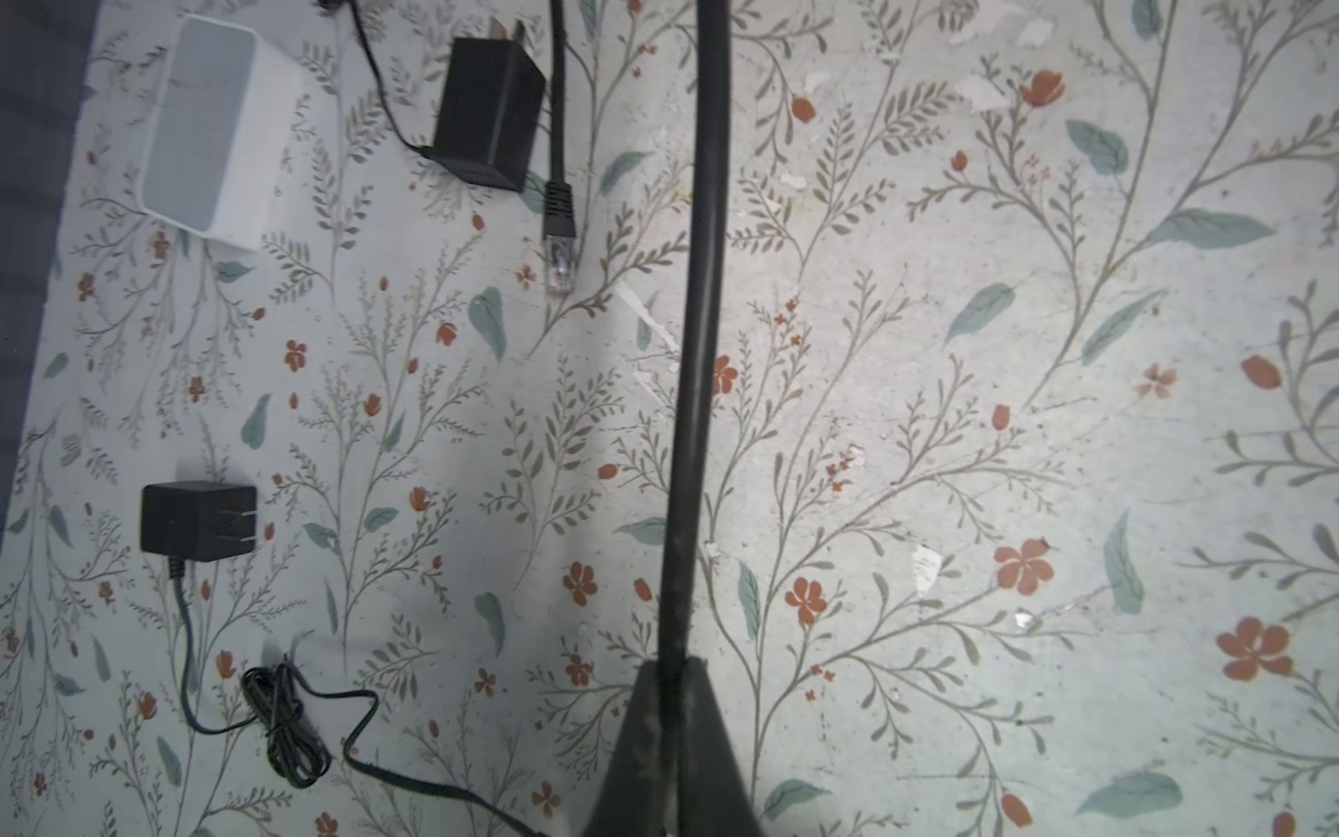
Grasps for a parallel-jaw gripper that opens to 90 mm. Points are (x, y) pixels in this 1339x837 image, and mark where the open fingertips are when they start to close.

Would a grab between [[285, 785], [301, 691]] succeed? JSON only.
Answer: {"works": false, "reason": "slips"}

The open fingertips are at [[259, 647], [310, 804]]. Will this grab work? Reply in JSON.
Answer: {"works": true}

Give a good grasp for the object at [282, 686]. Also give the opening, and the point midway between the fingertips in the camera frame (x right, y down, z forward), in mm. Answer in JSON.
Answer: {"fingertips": [[257, 730], [317, 696]], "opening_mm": 50, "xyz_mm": [-206, 149, 252]}

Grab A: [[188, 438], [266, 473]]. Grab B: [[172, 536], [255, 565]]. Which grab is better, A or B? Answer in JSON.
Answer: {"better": "B", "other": "slips"}

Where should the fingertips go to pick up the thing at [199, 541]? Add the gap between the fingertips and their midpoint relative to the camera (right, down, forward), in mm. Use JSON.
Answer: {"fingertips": [[192, 463], [229, 576]], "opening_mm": 67, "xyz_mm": [-261, 53, 266]}

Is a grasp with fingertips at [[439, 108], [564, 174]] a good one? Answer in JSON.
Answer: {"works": true}

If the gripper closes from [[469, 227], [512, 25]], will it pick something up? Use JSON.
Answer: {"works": true}

